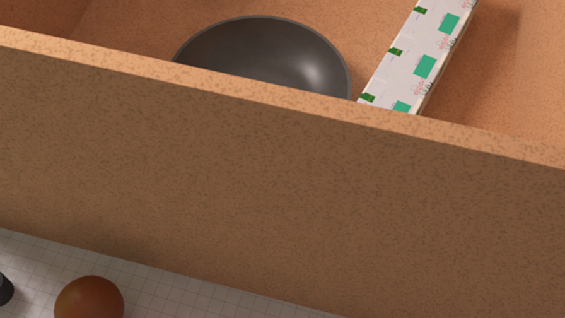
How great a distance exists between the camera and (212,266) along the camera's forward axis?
0.388 metres

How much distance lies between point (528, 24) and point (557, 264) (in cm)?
29.5

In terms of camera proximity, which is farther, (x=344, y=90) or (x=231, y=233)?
(x=344, y=90)

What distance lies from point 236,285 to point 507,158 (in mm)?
240

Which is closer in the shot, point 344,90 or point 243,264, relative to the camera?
point 243,264

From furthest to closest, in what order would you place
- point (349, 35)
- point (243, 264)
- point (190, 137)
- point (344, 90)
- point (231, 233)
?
point (349, 35) > point (344, 90) > point (243, 264) > point (231, 233) > point (190, 137)

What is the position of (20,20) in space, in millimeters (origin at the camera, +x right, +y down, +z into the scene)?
(-196, -104, 450)

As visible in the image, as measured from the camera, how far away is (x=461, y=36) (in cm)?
52.3

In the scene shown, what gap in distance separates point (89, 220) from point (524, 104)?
325 millimetres

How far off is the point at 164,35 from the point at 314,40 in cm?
13.5

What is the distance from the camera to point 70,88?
0.818 ft

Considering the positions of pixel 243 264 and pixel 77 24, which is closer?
pixel 243 264

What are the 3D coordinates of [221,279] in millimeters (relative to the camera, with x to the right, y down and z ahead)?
(-41, 82, 406)

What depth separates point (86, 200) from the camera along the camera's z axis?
349 millimetres

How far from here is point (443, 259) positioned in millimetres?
294

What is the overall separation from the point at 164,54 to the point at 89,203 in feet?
0.669

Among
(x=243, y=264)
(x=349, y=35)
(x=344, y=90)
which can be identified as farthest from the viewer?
(x=349, y=35)

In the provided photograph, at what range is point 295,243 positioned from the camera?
1.060 ft

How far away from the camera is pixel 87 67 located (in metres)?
0.234

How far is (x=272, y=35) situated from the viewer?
508mm

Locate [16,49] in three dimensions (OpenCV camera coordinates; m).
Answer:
(-0.104, -0.043, 0.236)

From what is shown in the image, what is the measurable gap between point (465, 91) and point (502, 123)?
41 mm

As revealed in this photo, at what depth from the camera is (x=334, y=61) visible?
486 millimetres
